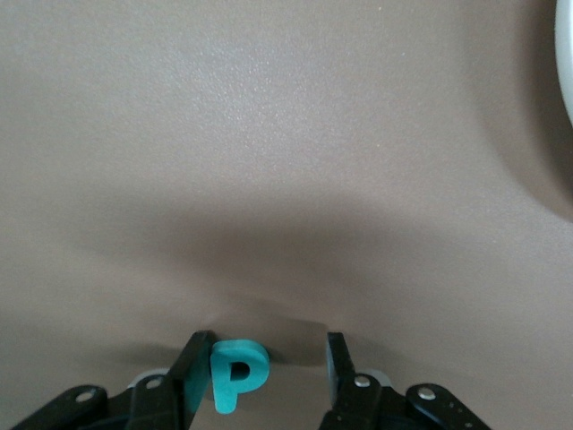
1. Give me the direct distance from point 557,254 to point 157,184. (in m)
0.181 m
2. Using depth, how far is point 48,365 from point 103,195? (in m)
0.082 m
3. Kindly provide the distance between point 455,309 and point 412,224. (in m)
0.046 m
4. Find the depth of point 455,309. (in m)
0.160 m
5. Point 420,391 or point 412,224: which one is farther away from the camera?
point 412,224
